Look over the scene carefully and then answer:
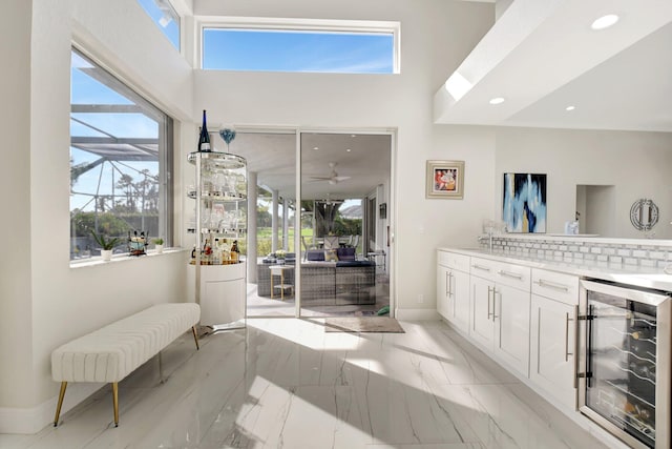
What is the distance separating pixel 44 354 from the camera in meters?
1.84

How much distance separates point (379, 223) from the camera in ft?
15.1

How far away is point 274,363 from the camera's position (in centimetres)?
274

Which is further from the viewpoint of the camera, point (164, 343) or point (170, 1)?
point (170, 1)

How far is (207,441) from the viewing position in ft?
5.67

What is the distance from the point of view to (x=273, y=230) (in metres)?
4.33

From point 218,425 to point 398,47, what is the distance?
14.0ft

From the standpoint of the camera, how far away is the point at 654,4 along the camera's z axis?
1.75 meters

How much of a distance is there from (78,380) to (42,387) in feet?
0.76

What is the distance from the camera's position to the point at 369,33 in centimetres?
410

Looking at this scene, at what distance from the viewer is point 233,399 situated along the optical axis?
2158mm

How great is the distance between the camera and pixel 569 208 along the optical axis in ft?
15.8

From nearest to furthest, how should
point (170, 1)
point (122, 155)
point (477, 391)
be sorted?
1. point (477, 391)
2. point (122, 155)
3. point (170, 1)

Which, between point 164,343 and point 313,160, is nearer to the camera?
point 164,343

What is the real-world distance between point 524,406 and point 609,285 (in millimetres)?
994

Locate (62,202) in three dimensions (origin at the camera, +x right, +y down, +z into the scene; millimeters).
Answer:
(-1694, -137, 2004)

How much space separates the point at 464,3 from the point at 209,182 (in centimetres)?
380

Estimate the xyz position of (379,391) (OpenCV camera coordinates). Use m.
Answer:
(0.31, 1.17, 2.27)

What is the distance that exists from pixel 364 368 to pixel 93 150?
2736 mm

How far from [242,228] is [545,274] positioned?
317cm

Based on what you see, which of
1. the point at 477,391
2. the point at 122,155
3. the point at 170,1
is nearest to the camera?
the point at 477,391

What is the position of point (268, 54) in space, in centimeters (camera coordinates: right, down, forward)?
(-84, -211, 401)
